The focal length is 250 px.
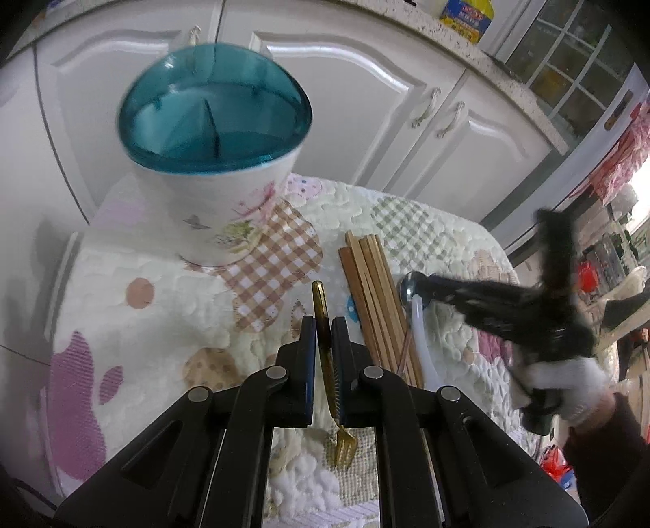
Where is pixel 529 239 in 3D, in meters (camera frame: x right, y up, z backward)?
(0.900, 0.110, -0.800)

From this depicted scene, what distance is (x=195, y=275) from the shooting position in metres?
0.186

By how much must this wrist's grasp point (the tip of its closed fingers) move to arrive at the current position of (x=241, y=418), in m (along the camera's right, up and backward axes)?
(-0.021, -0.005, 0.077)

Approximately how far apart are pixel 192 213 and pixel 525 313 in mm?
224

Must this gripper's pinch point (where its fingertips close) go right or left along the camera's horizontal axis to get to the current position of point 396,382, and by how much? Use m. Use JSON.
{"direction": "right", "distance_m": 0.024}

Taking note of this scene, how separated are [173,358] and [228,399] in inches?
4.62

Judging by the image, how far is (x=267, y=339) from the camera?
7.04 inches

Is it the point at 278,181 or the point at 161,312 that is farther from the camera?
the point at 161,312

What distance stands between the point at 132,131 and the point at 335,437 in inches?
9.47

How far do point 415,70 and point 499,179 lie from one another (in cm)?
46.2

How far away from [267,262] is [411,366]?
15.6 cm

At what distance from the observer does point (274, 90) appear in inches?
5.85

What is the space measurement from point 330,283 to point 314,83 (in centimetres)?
36.5

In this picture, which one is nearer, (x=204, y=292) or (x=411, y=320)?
(x=204, y=292)

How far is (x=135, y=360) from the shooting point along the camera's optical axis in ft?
0.447

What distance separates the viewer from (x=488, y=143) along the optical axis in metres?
0.474

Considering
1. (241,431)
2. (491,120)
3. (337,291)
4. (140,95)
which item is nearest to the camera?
(241,431)

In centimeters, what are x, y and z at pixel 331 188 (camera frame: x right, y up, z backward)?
(1.1, 8.9, -28.3)

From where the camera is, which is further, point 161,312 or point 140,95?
point 161,312

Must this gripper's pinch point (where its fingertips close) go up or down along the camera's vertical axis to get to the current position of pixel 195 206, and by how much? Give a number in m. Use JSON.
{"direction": "up", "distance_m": 0.066}

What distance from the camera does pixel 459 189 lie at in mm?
630

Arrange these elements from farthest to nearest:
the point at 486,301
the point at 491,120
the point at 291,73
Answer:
the point at 491,120 > the point at 291,73 > the point at 486,301

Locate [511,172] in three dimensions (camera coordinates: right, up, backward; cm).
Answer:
(57.6, 28.2, -55.8)

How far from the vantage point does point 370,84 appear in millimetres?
363

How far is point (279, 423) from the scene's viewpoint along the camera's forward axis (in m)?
0.064

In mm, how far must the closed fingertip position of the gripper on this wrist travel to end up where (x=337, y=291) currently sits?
91

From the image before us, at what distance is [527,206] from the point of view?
606mm
